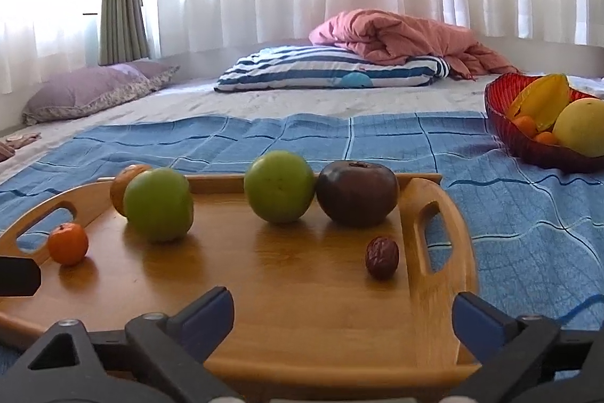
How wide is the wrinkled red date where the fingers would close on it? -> 21 millimeters
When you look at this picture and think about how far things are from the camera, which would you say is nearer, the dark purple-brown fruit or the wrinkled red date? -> the wrinkled red date
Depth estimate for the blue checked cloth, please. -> 276 millimeters
